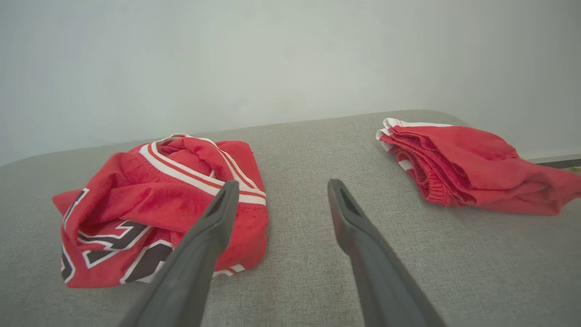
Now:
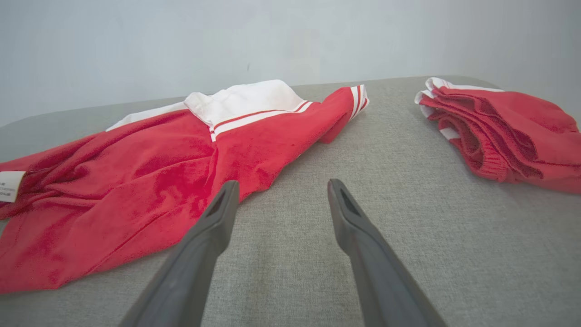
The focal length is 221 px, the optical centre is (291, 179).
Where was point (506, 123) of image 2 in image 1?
[445, 157]
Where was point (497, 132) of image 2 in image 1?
[438, 165]
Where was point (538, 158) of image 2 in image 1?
[472, 185]
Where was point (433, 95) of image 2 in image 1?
[389, 133]
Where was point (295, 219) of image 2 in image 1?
[271, 248]
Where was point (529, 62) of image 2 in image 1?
[485, 93]
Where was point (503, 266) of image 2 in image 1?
[449, 282]
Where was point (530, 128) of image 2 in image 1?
[466, 160]
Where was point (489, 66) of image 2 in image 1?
[449, 98]
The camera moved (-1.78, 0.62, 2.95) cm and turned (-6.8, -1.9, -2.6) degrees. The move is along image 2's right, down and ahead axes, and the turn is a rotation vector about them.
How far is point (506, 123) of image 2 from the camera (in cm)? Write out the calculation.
Match in image 1: (445, 157)
Lens distortion: too large to triangulate
Estimated depth ≈ 17.6 cm
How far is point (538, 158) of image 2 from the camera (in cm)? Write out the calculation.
Match in image 1: (472, 185)
Lens distortion: too large to triangulate
Estimated depth ≈ 15.4 cm
